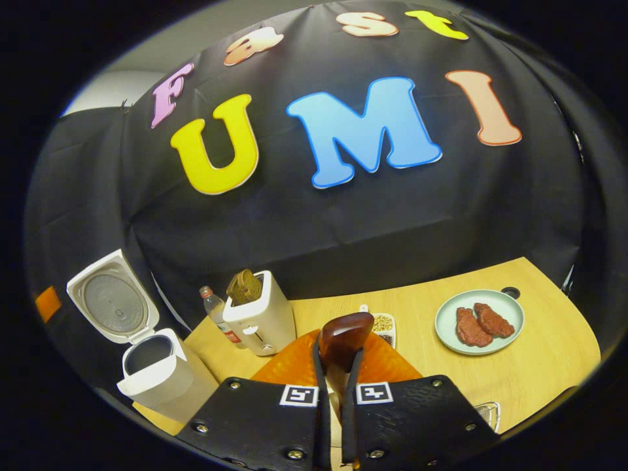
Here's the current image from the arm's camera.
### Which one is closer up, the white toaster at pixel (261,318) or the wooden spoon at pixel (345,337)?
The wooden spoon.

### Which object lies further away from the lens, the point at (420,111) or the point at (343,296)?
The point at (343,296).

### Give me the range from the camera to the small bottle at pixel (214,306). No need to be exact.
47 cm.

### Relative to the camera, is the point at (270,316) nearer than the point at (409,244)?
Yes.

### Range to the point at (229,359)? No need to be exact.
46 cm.

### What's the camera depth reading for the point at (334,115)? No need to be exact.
47 cm.

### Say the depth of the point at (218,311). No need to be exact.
47 cm.

